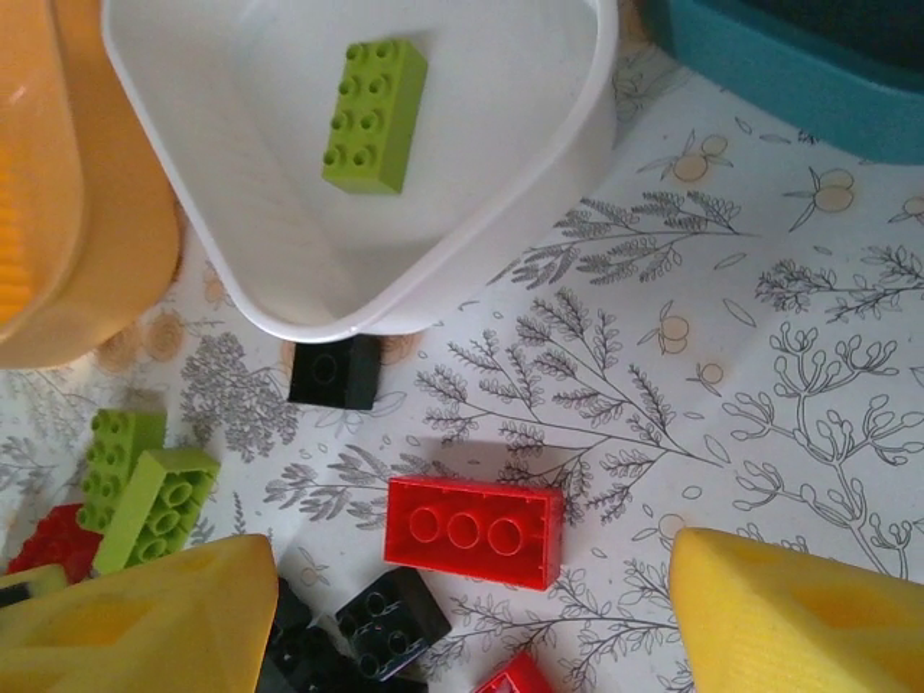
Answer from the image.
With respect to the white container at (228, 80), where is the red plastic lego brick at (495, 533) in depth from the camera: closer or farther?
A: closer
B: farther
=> A
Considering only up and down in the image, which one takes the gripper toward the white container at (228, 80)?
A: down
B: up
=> B
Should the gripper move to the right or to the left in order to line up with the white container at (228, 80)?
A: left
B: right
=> A
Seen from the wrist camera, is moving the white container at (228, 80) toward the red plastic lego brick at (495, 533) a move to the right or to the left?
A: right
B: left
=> A
